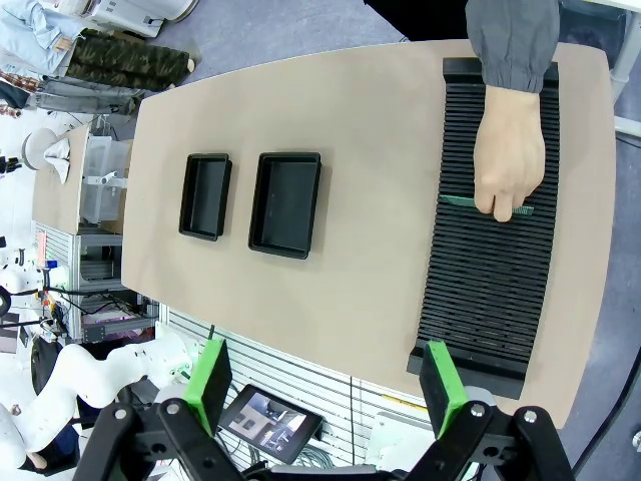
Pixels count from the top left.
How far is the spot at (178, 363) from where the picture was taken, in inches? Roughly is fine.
approximately 40 in

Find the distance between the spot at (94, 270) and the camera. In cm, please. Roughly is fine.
approximately 222 cm

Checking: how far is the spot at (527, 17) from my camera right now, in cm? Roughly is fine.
approximately 26 cm

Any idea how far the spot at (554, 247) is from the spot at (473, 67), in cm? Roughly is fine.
approximately 29 cm

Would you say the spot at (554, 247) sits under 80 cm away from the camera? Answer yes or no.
yes

